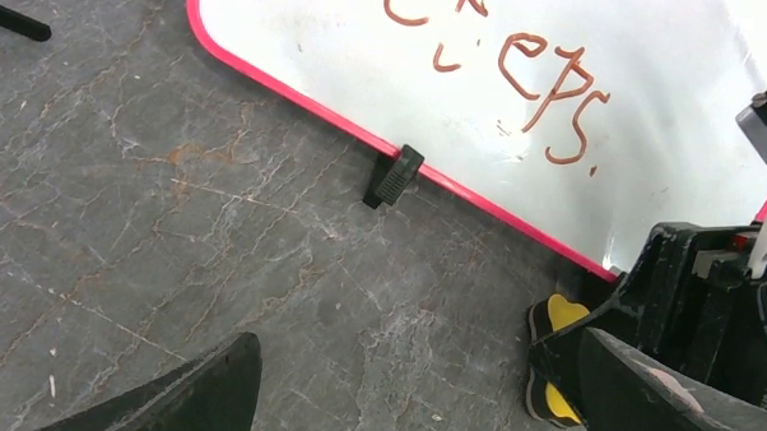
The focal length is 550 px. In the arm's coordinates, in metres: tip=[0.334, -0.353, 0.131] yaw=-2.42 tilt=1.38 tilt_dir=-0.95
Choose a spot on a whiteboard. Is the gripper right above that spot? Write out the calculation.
Whiteboard: pixel (426, 56)
Going straight down, the gripper lands at: (303, 427)
Offset right in the image ≈ 0.031 m
Offset up in the image ≈ 0.181 m
Image right, in the arm's axes = (cos(yaw), sin(yaw)) = (cos(-2.42), sin(-2.42)) = (-0.751, -0.661)
Image up, in the arm's axes = (-sin(yaw), cos(yaw)) = (0.661, -0.751)
Move = offset right × image right + offset up × image up = 0.031 × (-0.751, -0.661) + 0.181 × (0.661, -0.751) = (0.096, -0.156) m
Goal = tip + move = (0.334, -0.353) + (0.096, -0.156) = (0.430, -0.509) m
Distance to move = √(0.096² + (-0.156)²) = 0.183 m
Lined up (within 0.02 m)? 0.183 ≥ 0.02, so no
